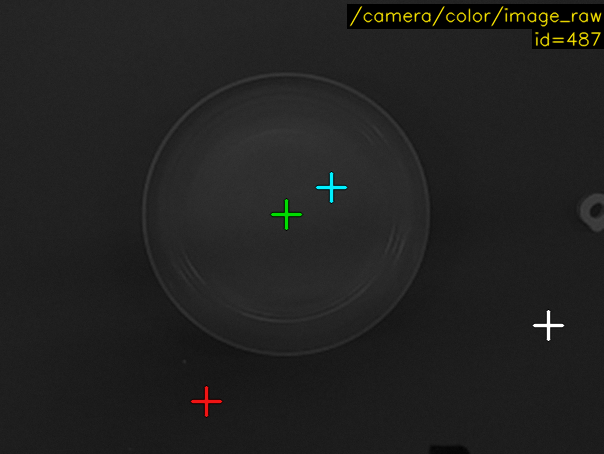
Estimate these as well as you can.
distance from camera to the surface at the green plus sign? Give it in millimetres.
537 millimetres.
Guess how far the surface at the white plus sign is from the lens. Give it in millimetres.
571 millimetres.
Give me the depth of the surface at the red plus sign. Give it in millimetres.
567 millimetres.
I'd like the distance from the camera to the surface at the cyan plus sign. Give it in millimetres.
535 millimetres.
